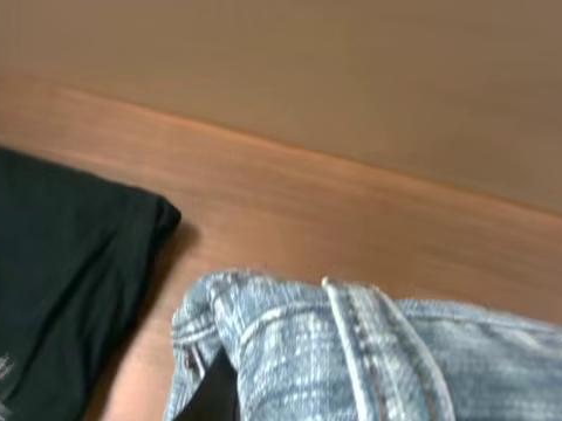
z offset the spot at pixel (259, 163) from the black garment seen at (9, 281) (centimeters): 13.6
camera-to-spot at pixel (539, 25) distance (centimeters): 27.5
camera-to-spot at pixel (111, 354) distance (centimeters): 33.5
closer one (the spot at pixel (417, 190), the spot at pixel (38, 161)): spot at pixel (38, 161)
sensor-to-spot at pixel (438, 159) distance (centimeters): 42.1
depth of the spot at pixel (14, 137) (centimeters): 46.1
